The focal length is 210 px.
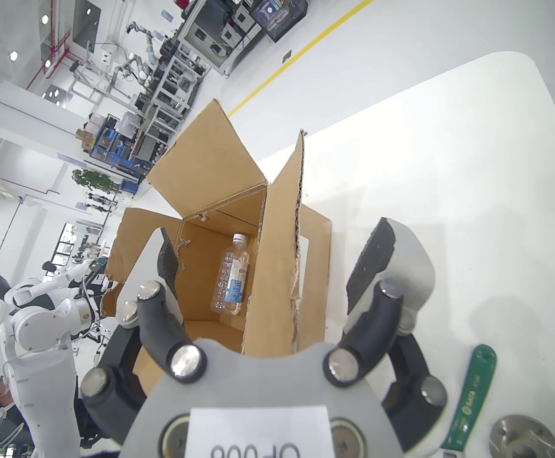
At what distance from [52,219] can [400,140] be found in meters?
7.700

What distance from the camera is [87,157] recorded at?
4.911 m

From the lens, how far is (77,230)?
547.3 centimetres

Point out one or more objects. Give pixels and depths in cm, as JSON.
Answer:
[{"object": "green wrench", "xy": [470, 390], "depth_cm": 18.4}]

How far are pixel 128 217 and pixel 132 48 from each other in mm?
6034

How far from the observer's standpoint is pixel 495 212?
0.214 m

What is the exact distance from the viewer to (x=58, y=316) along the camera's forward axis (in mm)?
390

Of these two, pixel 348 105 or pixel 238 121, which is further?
pixel 238 121

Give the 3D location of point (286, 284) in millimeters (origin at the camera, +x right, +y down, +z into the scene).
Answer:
(12, 46, 154)

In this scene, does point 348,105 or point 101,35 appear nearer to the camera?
point 348,105

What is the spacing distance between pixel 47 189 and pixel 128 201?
6.386 feet

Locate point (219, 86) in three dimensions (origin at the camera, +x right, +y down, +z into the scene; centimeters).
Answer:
(-86.3, -228.1, 344.1)

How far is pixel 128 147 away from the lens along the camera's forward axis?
4.868 metres

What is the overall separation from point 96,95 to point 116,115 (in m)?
0.623

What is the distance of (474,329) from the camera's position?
0.201 metres

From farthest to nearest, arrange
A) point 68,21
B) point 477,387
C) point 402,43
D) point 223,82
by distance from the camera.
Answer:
point 68,21 → point 223,82 → point 402,43 → point 477,387

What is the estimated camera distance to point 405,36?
1.075 m

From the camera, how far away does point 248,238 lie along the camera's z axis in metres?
0.515
